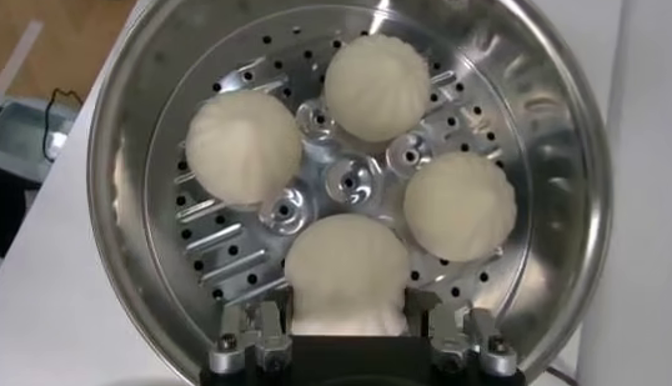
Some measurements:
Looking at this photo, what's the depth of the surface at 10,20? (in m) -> Its depth is about 1.272 metres.
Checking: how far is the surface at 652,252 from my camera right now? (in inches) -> Close to 16.0 inches.
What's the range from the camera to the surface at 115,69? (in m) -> That's 0.226 metres.
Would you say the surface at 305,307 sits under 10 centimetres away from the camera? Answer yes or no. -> No
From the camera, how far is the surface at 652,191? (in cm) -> Looks like 42.8 centimetres.
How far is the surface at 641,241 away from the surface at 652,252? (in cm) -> Around 1.6 centimetres.
